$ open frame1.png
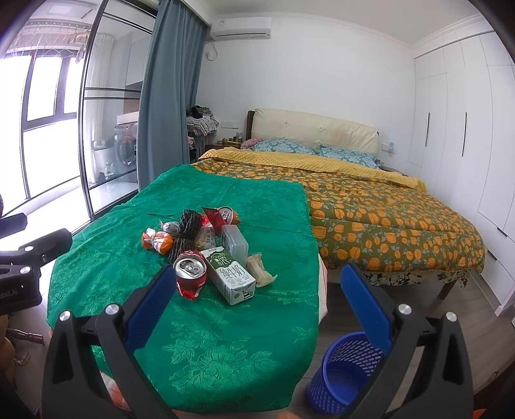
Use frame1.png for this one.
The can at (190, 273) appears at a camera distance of 28.3 centimeters.
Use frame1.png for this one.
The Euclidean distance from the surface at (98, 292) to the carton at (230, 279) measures 25.3 centimeters.
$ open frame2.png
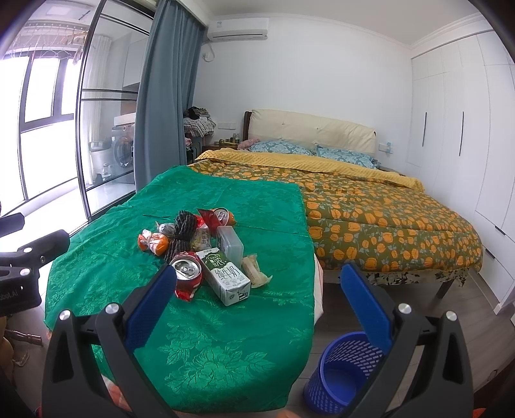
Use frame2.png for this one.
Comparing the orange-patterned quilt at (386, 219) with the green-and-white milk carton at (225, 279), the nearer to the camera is the green-and-white milk carton.
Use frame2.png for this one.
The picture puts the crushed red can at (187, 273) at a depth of 28.3 centimeters.
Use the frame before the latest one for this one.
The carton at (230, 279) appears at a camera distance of 29.4 centimeters.
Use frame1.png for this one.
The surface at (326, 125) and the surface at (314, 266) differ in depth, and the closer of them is the surface at (314, 266).
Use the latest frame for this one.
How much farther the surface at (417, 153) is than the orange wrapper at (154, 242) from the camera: 155.3 centimeters.
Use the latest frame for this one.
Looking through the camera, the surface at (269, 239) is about 49.4 centimeters away.
